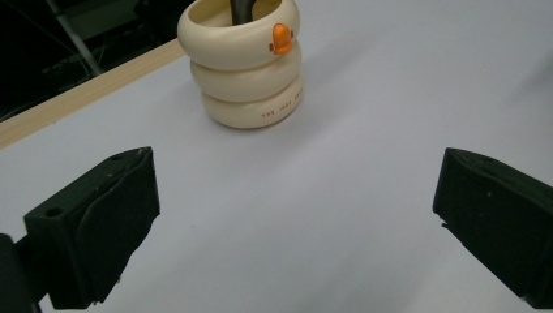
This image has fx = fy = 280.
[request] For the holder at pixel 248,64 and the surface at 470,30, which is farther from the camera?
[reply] the surface at 470,30
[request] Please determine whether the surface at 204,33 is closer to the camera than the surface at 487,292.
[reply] no
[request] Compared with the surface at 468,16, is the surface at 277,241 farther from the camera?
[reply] no
